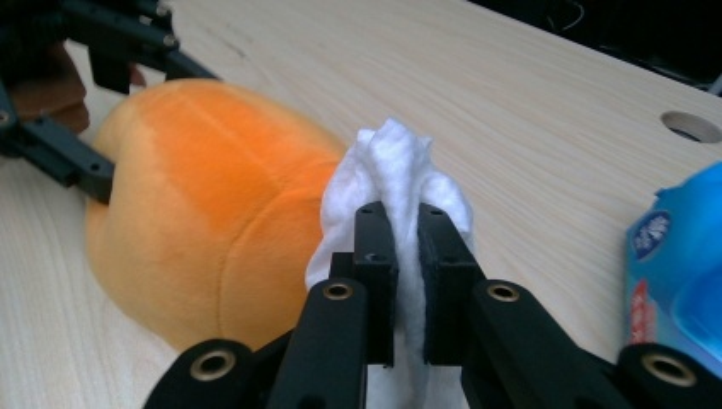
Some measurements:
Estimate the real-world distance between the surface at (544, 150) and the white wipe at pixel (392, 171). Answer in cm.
23.7 centimeters
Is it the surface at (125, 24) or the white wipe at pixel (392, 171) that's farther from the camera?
the surface at (125, 24)
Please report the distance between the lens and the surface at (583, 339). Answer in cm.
19.1 centimeters
